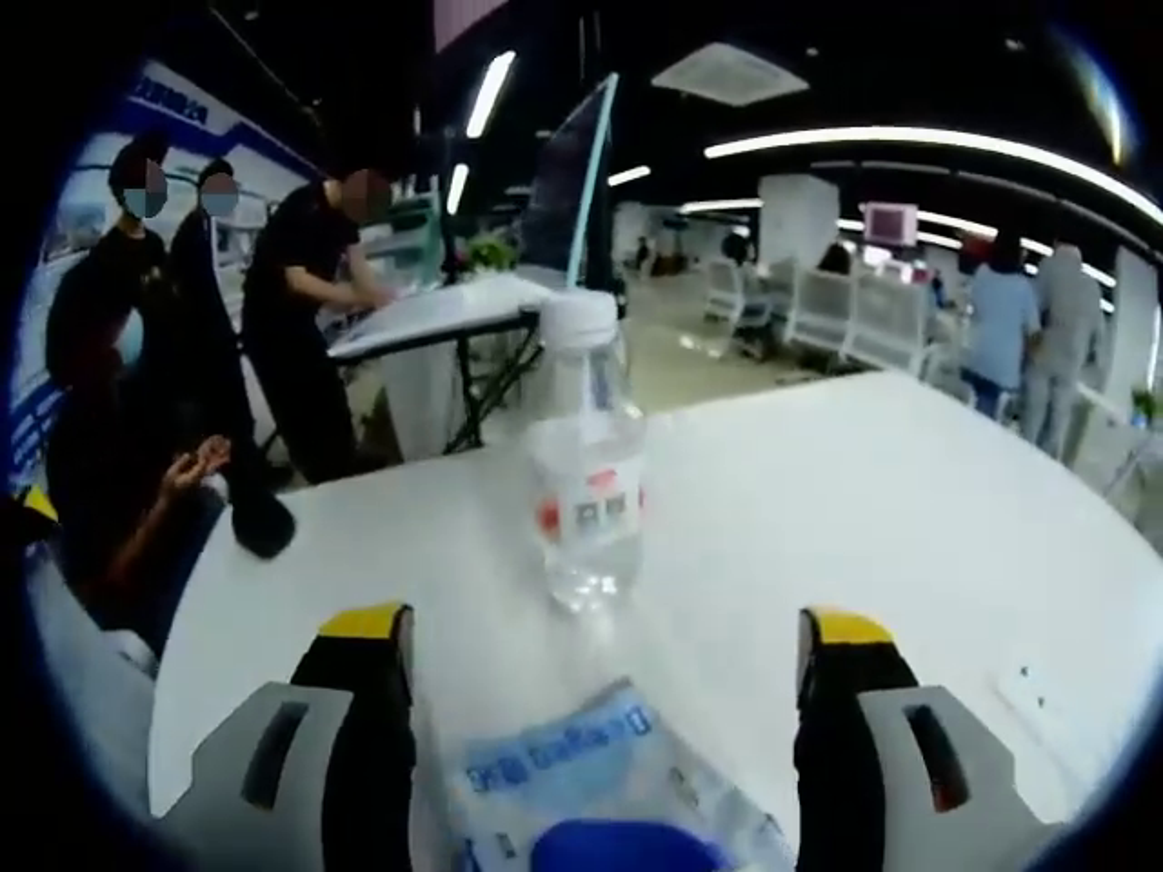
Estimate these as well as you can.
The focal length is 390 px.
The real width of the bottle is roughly 0.052 metres.
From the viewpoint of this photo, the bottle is 0.160 metres away.
